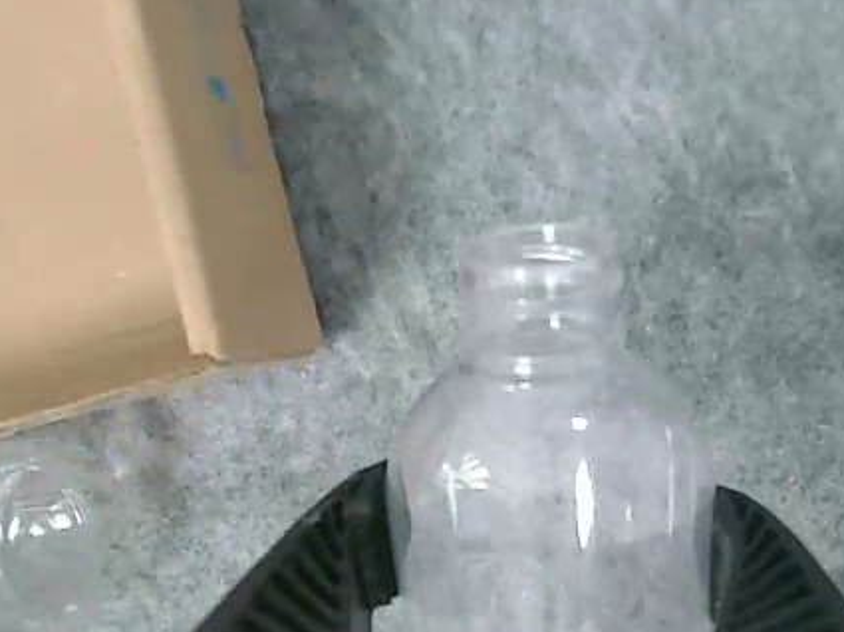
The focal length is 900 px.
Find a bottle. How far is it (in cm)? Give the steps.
Location: (551, 491)
Opposite edges: (408, 531), (707, 531)
Apparent span = 707 − 408 = 299 px
Physical span ≈ 4.3 cm
Distance from the camera = focal length × physical span ÷ apparent span = 900 × 4.3 ÷ 299 = 12.9 cm
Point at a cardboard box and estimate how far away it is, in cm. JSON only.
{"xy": [110, 247], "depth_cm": 20.3}
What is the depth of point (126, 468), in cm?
20.2
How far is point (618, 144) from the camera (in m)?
0.200
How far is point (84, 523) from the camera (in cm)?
20.1
